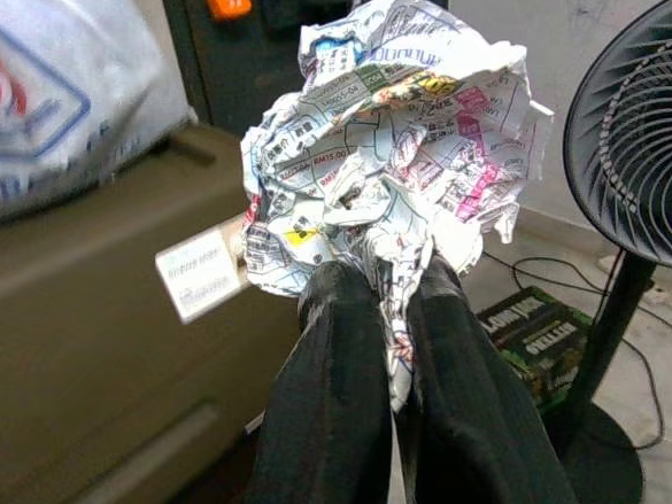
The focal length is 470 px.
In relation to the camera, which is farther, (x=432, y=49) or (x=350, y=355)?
(x=432, y=49)

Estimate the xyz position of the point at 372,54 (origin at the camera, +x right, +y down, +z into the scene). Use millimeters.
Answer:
(8, -41, 96)

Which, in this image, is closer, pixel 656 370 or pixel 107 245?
pixel 107 245

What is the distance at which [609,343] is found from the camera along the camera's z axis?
0.659 metres

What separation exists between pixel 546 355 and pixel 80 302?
0.781 m

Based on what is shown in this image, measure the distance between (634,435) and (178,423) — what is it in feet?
2.853

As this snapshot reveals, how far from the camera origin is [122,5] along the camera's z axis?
36.5 cm

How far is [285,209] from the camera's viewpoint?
0.354ft

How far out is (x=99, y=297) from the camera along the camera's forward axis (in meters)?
0.273

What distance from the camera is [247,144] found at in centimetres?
10.6

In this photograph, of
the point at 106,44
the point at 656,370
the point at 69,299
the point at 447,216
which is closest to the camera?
the point at 447,216

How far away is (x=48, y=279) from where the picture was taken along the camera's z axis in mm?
259

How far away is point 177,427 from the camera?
322mm

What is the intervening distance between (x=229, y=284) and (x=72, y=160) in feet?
0.454

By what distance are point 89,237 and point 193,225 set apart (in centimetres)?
6.1

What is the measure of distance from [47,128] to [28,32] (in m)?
0.060

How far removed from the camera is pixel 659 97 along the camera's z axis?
40.3 centimetres

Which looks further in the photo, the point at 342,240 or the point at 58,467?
the point at 58,467

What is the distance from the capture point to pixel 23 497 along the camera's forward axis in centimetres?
26.5

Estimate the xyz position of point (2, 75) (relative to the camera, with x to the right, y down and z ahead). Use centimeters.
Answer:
(-20.3, -10.8, 28.7)

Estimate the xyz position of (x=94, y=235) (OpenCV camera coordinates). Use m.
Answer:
(-0.143, -0.010, 0.280)

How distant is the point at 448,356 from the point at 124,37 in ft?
1.254

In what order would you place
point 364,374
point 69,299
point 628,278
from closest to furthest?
point 364,374
point 69,299
point 628,278
